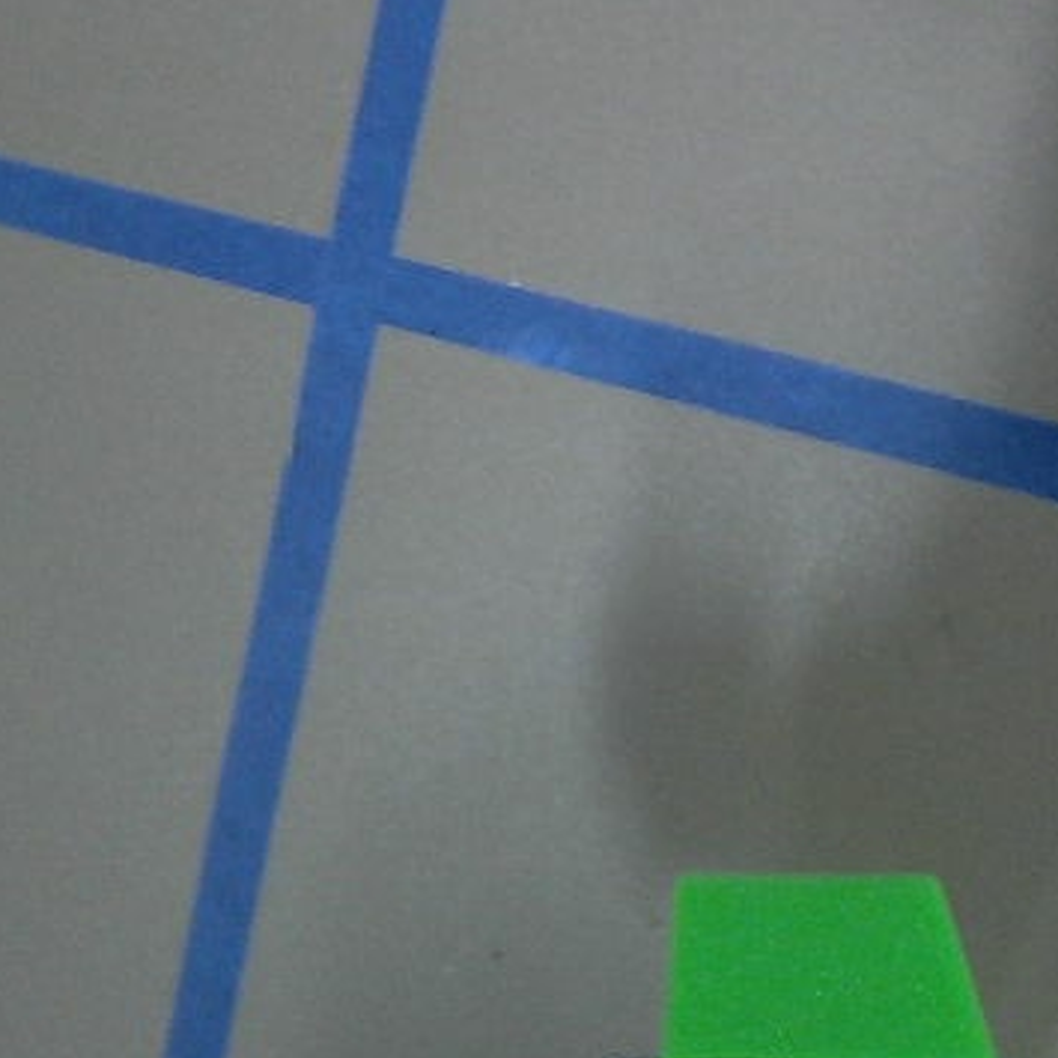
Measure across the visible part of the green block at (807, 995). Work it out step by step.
Physical span ≈ 3.0 cm
Opposite edges: (669, 995), (979, 995)
Apparent span = 979 − 669 = 310 px
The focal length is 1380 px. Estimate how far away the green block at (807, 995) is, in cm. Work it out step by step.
Depth = focal length × physical span ÷ apparent span = 1380 × 3.0 ÷ 310 = 13.4 cm
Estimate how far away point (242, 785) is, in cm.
20.6
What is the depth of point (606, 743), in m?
0.195
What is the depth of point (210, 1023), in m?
0.210
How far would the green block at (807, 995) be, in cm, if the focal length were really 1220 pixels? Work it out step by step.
Depth = focal length × physical span ÷ apparent span = 1220 × 3.0 ÷ 310 = 11.8 cm
